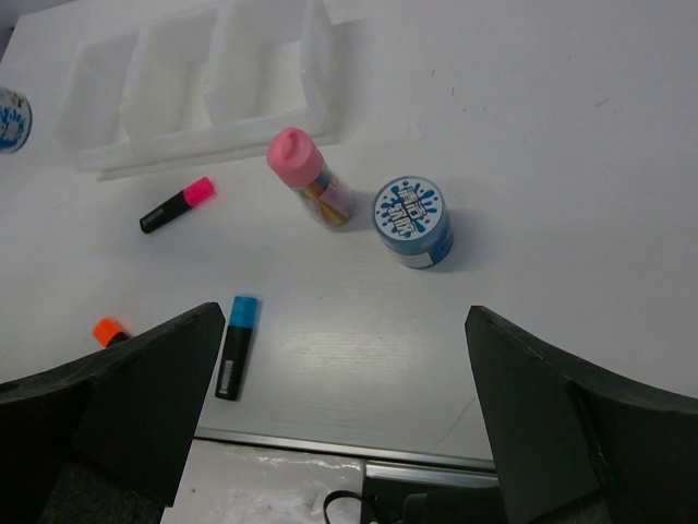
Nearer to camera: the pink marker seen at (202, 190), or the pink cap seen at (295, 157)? The pink cap
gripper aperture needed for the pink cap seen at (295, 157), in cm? ~5 cm
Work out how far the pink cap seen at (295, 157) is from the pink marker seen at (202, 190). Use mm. ~217 mm
